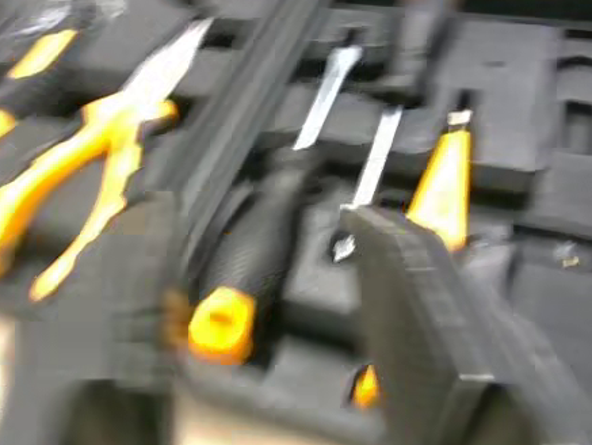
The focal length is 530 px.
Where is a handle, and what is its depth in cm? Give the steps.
Location: (428, 2)
Opposite edges: (392, 30), (437, 47)
Span in pixels = √((437 − 392)² + (47 − 30)²) = 48 px
Physical span ≈ 2.1 cm
Depth = focal length × physical span / span in pixels = 530 × 2.1 / 48 = 23.2 cm
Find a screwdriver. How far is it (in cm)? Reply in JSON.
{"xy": [245, 276], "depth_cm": 16.4}
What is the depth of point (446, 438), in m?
0.066
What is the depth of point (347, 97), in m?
0.216
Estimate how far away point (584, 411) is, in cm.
6.0
